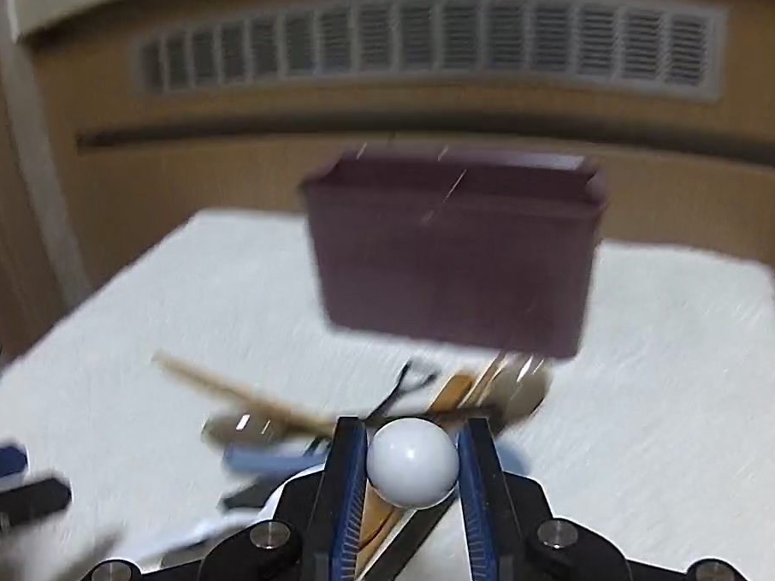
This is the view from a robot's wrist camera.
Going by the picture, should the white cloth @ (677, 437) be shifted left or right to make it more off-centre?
right

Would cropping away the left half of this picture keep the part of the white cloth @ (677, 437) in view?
yes

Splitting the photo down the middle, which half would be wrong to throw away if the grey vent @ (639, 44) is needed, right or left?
right

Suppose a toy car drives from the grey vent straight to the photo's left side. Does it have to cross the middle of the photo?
yes

